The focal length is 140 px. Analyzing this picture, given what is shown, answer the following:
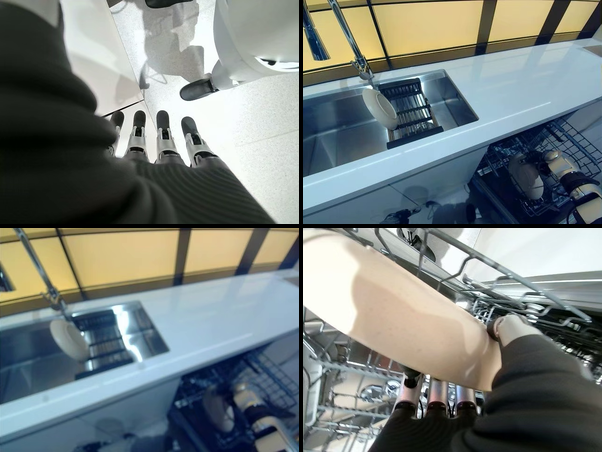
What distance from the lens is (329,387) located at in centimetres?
26.3

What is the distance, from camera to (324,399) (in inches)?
10.26
